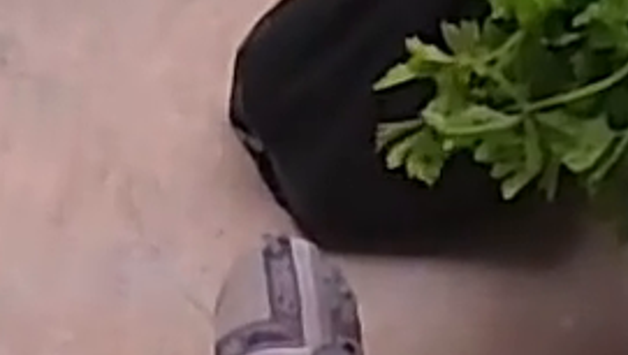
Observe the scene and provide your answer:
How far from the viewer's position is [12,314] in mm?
921

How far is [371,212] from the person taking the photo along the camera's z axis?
38.81 inches

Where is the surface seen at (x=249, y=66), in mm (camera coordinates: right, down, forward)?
(-46, -79, 998)

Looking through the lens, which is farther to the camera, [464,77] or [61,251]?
[61,251]

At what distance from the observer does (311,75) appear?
964 mm

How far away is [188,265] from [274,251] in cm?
16.4

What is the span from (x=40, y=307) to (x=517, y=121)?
34.6 centimetres

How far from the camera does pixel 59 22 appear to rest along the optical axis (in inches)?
43.40

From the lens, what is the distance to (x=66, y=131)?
1026 mm

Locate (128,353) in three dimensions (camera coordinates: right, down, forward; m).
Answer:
(-0.119, 0.113, 0.907)

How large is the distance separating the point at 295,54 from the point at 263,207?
11.2cm

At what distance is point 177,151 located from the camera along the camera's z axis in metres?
1.023

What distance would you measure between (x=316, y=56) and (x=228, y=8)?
0.671 feet

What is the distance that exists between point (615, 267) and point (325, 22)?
0.906 feet

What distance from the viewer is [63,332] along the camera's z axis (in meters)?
0.914

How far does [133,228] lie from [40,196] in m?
0.072

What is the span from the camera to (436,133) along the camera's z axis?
799mm

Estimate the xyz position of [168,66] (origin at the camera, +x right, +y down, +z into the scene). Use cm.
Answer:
(-11.2, -8.5, 108.3)

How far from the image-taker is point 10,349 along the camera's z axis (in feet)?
2.959

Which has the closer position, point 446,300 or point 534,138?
point 534,138
